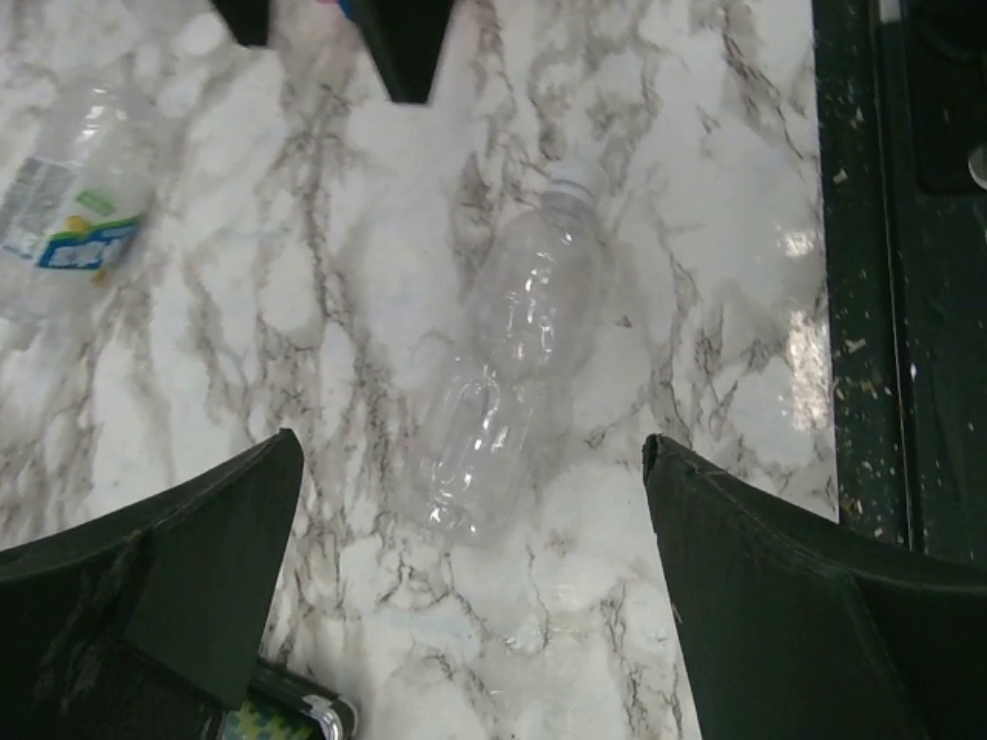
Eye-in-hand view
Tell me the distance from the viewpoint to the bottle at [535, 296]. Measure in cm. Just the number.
36.6
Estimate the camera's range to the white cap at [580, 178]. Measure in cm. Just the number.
37.4
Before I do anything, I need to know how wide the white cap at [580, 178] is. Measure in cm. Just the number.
2.5
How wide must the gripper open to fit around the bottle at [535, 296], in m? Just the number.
0.075
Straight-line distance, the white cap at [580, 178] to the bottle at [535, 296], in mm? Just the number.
81
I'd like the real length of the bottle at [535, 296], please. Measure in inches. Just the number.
9.5
